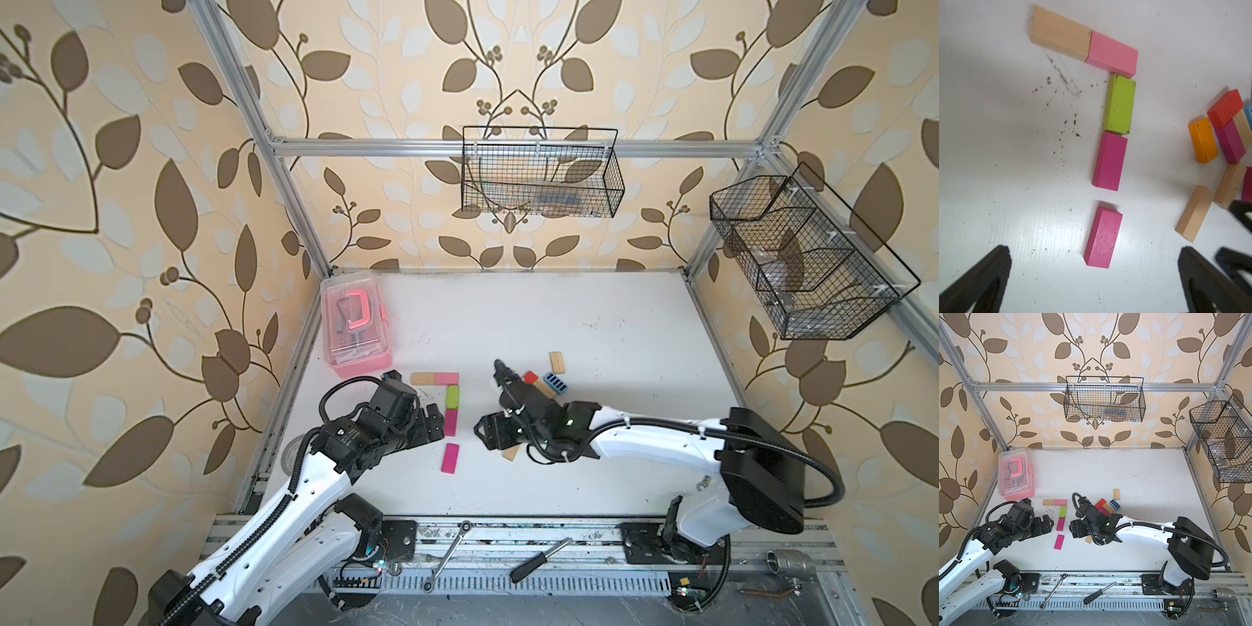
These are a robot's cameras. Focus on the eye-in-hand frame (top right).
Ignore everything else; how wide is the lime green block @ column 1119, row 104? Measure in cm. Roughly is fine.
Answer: 3 centimeters.
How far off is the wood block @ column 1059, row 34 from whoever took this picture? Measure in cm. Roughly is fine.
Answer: 18 centimeters.
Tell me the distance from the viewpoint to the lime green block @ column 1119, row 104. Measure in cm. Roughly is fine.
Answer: 20 centimeters.
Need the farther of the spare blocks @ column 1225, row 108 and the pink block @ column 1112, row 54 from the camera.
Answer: The spare blocks.
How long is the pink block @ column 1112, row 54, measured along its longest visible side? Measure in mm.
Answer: 58 millimeters.
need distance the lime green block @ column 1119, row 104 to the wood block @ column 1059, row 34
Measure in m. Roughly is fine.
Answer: 0.09 meters.
